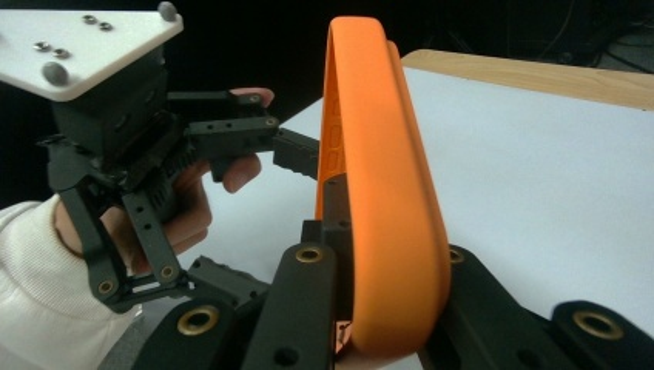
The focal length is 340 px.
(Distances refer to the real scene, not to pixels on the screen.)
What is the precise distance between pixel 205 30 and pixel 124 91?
2.857ft

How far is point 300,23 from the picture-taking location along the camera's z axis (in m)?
1.078

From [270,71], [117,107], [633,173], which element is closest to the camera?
[117,107]

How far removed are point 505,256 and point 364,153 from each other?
23.6 centimetres

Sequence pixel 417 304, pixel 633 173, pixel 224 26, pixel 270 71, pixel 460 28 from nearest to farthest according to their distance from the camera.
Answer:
pixel 417 304
pixel 633 173
pixel 224 26
pixel 270 71
pixel 460 28

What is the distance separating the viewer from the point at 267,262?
0.342 metres

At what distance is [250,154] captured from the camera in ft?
0.675

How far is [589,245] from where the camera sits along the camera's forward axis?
0.794 feet

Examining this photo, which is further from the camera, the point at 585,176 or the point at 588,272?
the point at 585,176

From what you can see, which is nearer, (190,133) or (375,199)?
(375,199)

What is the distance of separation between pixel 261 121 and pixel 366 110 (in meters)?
0.123

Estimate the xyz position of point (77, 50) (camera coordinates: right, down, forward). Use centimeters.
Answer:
(-9.4, -5.1, 12.5)

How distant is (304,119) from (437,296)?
19.92 inches

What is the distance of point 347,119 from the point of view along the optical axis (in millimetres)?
79

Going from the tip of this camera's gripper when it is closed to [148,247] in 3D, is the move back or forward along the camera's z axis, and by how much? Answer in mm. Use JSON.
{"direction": "forward", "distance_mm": 26}

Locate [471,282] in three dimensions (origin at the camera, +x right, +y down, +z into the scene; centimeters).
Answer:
(2.9, 2.0, 6.8)

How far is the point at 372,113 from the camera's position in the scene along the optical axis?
79mm

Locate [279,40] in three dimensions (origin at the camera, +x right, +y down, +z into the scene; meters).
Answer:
(-0.146, -0.449, 1.048)

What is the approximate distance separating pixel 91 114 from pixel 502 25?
1566mm

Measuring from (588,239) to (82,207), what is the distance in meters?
0.317

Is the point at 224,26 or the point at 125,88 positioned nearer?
the point at 125,88

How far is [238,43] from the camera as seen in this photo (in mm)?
959

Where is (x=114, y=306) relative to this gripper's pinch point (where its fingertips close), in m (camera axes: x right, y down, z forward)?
(-0.092, 0.042, 0.019)

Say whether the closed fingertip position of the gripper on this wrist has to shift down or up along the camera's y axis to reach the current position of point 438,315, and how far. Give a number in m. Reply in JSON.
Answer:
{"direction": "down", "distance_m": 0.018}

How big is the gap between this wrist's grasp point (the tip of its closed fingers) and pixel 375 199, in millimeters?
46

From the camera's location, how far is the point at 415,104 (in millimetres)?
468

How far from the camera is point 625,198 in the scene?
25.9cm
